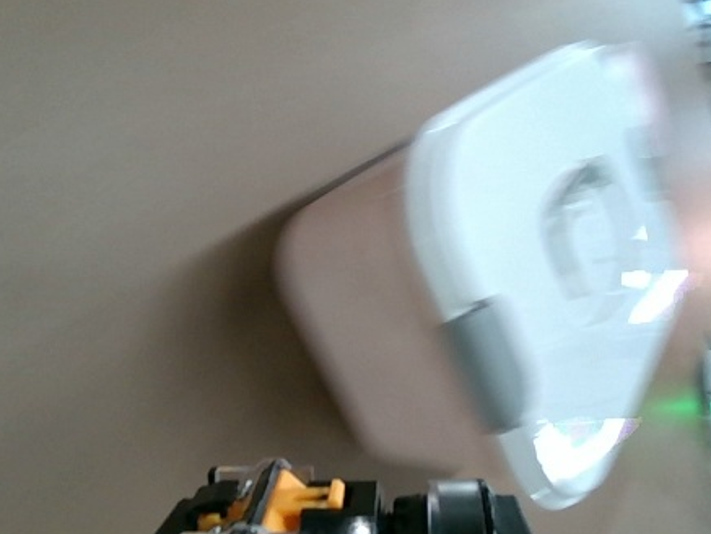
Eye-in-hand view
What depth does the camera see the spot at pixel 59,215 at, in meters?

0.326

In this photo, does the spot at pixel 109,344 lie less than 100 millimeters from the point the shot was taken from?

No.

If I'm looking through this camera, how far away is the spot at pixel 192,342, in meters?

0.366

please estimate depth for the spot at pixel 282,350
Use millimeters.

410

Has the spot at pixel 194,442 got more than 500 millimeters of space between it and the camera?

No.

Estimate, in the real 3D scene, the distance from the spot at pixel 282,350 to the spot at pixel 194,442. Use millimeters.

83

